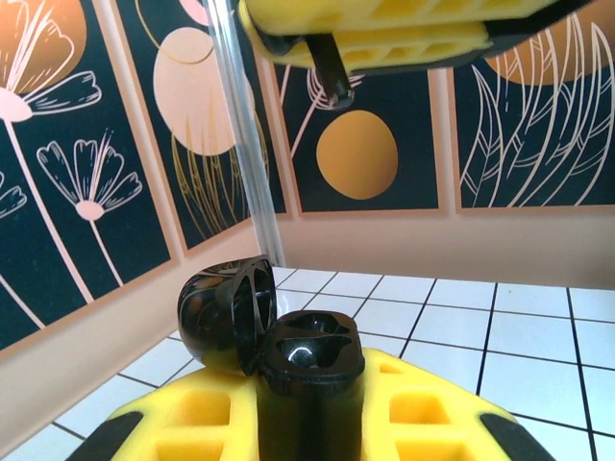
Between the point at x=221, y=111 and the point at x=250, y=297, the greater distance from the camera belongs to the point at x=221, y=111.
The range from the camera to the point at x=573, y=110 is 57.2 cm.
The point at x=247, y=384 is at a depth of 7.2 cm.
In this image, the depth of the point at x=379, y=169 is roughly 76.1 cm.
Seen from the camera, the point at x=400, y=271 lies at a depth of 80.9 cm.
